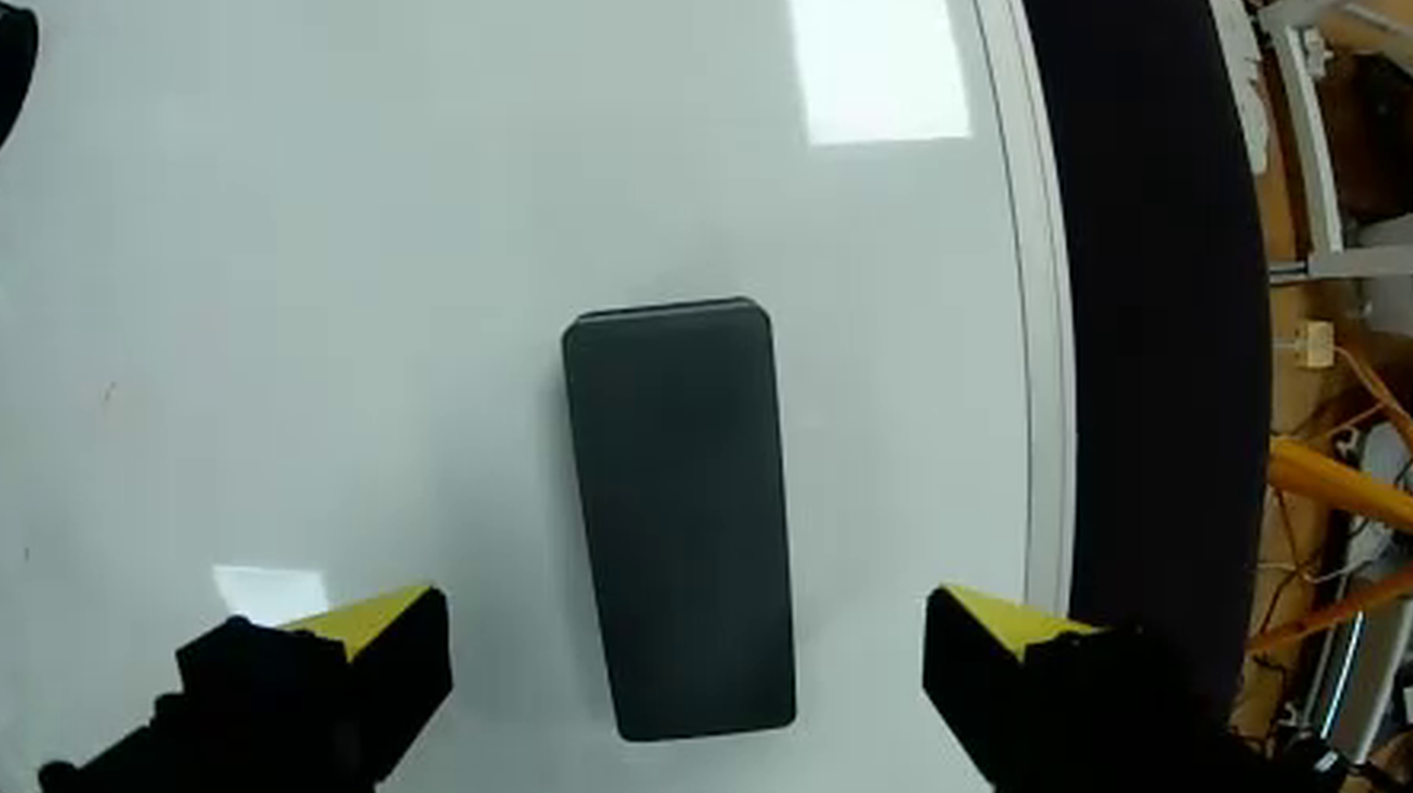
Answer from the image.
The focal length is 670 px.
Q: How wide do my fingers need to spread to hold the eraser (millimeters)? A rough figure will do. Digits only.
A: 46
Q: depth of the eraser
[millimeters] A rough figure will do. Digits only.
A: 149
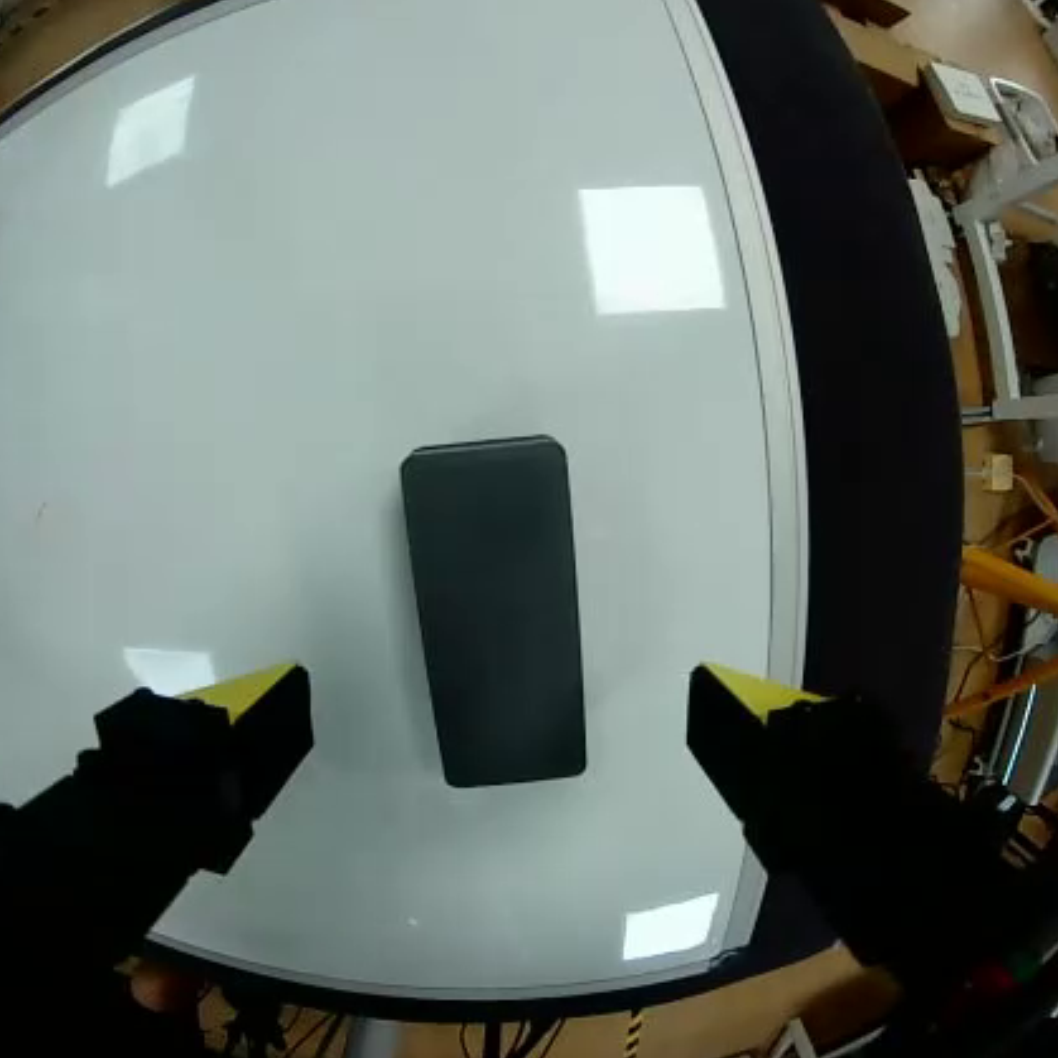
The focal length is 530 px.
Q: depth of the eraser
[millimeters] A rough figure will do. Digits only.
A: 149
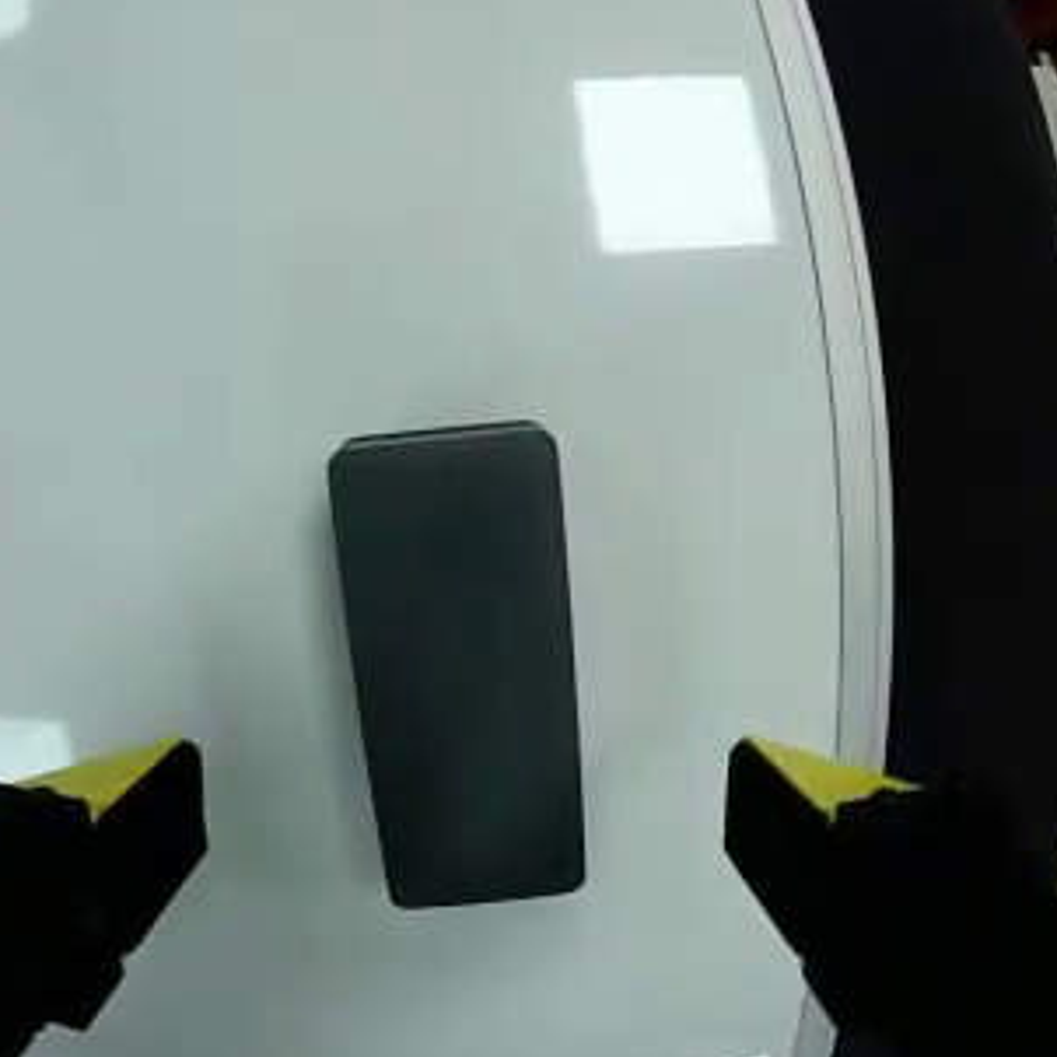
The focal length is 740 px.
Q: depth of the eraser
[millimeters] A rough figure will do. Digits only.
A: 150
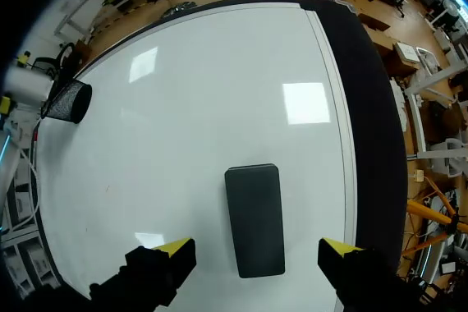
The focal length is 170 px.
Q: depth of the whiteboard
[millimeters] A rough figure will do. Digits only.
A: 181
